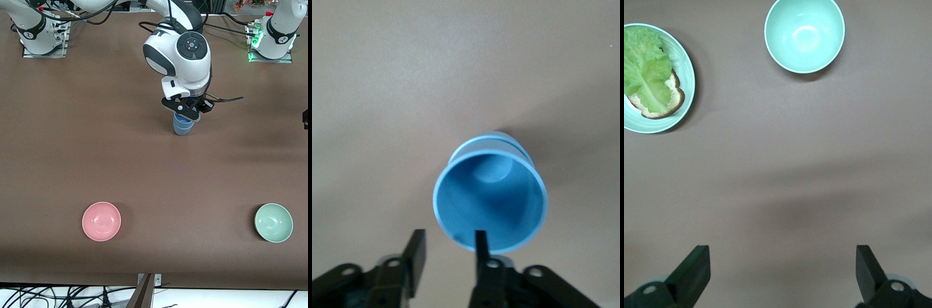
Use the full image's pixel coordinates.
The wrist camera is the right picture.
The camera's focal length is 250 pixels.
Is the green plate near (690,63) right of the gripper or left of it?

Left

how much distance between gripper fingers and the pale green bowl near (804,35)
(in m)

0.406 meters

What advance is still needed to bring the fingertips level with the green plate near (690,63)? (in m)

0.307 meters

